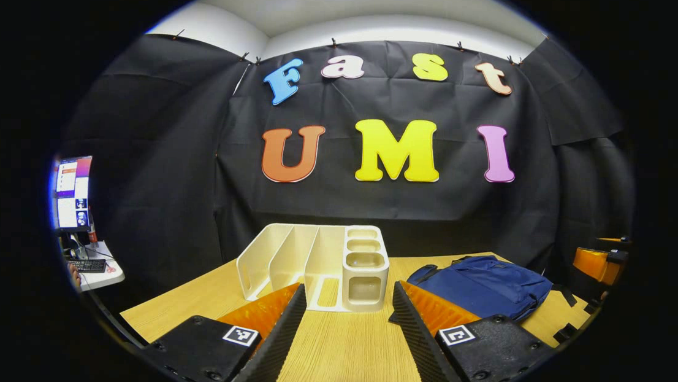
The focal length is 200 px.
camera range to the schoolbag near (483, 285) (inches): 12.6
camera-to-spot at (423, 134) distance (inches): 28.5
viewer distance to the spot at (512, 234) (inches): 21.1
